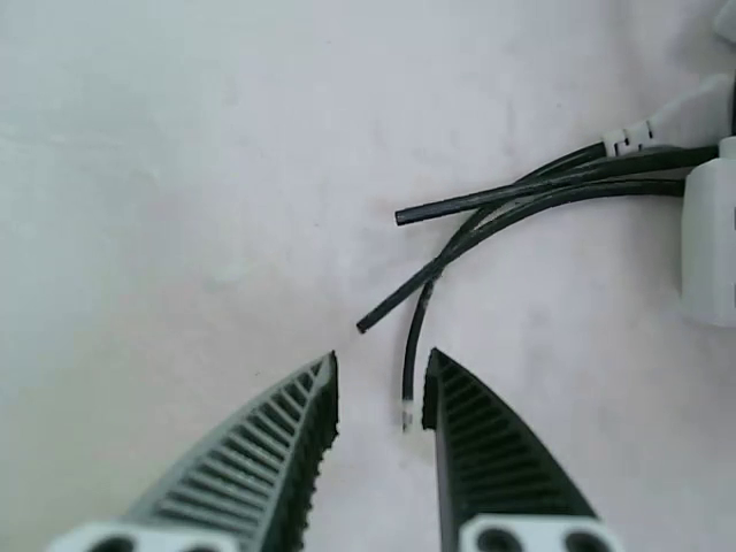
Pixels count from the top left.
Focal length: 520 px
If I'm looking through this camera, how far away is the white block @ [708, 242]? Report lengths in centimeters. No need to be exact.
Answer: 15
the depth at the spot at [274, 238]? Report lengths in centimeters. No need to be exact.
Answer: 19
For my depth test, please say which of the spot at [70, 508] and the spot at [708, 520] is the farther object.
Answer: spot at [70, 508]
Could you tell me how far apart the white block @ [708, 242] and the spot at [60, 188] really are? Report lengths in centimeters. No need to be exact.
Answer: 23
